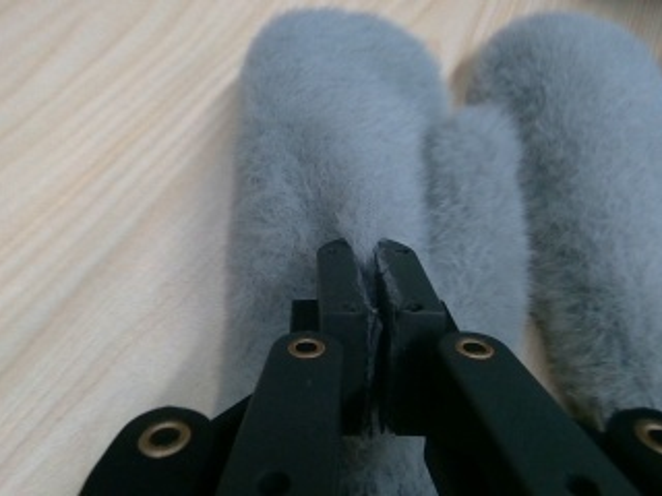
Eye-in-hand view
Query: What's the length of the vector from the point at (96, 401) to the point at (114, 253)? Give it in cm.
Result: 4.7
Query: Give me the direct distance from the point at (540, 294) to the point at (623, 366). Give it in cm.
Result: 2.9
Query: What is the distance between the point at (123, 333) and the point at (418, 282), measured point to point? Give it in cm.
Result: 9.5
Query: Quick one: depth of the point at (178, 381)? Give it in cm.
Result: 13.2
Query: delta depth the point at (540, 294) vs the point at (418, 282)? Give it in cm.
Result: 5.2
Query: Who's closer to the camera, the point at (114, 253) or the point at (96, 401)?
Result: point at (96, 401)
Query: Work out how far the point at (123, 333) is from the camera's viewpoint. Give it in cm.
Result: 13.6
